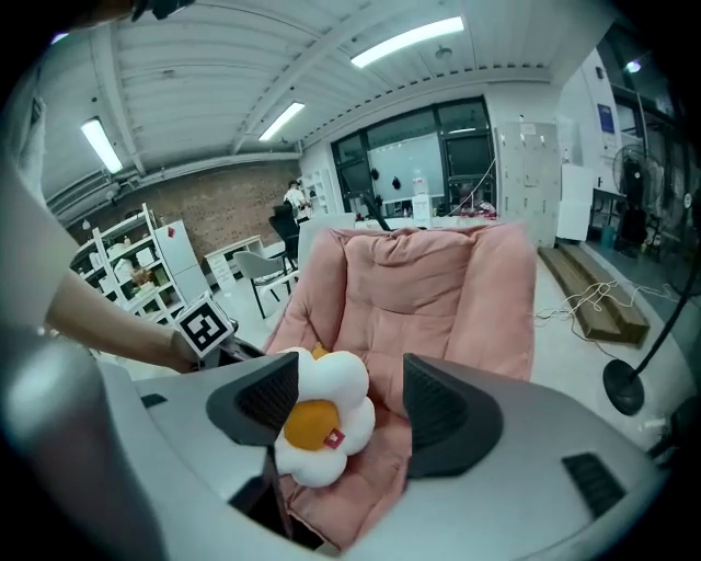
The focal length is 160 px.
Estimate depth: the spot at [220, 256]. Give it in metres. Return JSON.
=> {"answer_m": 2.54}
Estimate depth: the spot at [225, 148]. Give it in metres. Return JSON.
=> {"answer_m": 2.28}
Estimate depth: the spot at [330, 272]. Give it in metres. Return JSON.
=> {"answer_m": 0.47}
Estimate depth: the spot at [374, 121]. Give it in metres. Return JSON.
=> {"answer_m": 2.58}
